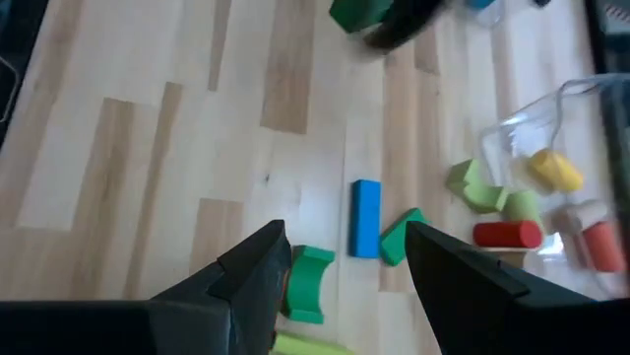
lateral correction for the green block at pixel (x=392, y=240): Right.
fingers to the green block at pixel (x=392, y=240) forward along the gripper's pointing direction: 175 mm.
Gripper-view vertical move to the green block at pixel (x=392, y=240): Down.
